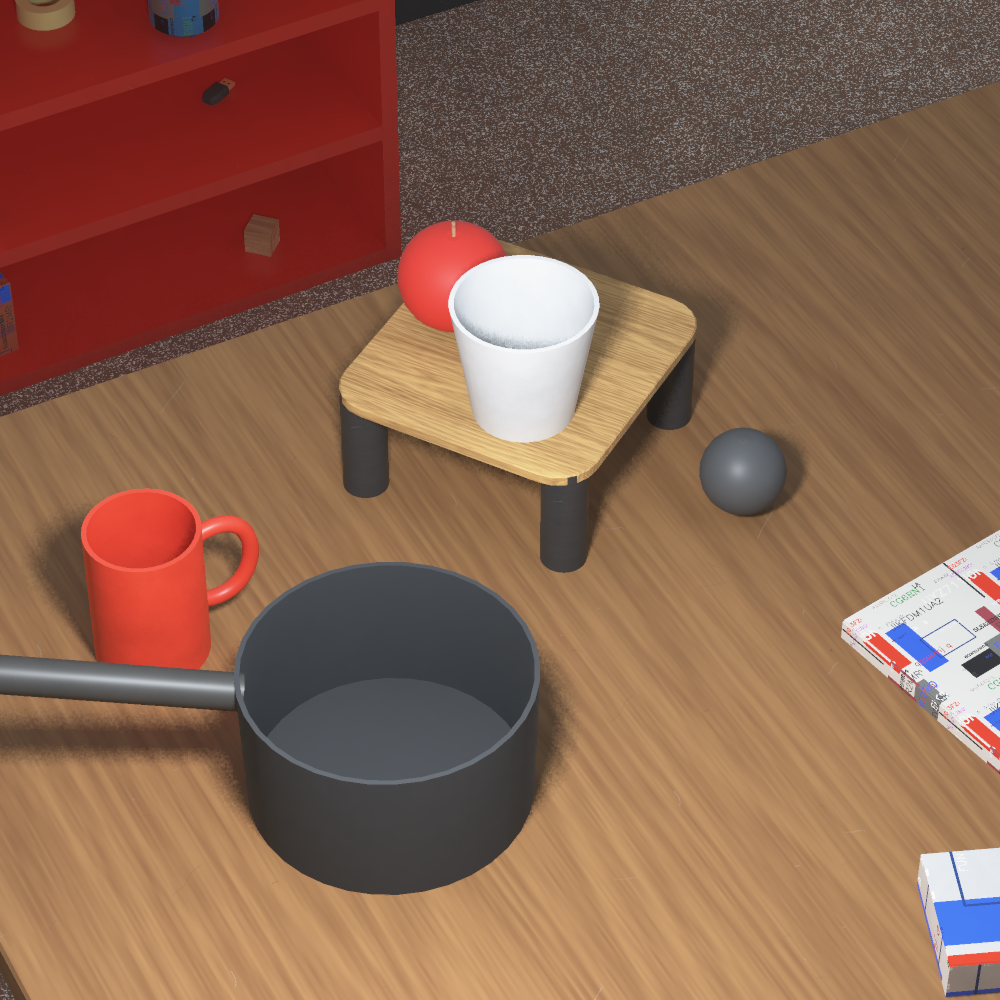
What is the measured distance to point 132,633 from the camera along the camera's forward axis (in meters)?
1.957

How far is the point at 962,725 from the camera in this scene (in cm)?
194.8

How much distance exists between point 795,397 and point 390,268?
115.7 cm

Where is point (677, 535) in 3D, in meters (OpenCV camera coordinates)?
(0.110, 0.022, 2.081)

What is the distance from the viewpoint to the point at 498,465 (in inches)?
79.36

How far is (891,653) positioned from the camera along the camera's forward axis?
198.8 centimetres

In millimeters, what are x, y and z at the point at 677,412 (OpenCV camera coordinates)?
(113, -56, 2141)

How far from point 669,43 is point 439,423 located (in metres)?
1.588

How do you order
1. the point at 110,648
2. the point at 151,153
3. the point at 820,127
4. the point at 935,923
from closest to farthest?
1. the point at 935,923
2. the point at 110,648
3. the point at 151,153
4. the point at 820,127

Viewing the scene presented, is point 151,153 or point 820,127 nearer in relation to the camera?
point 151,153

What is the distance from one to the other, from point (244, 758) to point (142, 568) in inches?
5.04

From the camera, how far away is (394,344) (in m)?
2.088

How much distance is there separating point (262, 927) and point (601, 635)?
29.4cm

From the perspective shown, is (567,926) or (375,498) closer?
(567,926)

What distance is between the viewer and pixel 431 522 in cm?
208.9

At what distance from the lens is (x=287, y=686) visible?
6.406 feet

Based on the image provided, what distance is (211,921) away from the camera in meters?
1.860
